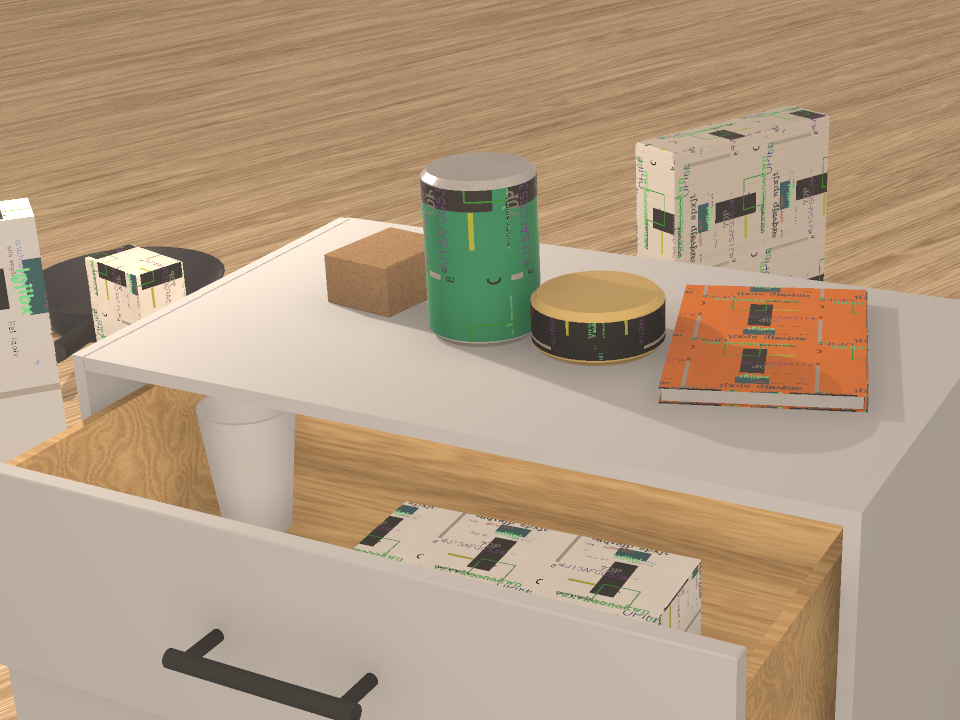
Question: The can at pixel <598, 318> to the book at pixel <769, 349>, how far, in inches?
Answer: I get 4.2 inches.

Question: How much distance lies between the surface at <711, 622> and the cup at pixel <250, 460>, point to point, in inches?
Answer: Looks like 12.7 inches.

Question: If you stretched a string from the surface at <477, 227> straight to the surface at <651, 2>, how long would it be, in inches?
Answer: About 111.0 inches, straight-line.

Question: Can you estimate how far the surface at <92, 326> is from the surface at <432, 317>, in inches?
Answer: I'd say 34.3 inches.

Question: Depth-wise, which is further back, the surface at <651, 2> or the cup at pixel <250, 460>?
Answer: The surface at <651, 2> sits farther back.

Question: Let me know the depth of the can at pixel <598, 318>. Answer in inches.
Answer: The depth is 39.9 inches.

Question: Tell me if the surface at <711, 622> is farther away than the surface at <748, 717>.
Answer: Yes

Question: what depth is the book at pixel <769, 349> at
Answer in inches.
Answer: The camera is 39.9 inches from the book at pixel <769, 349>.

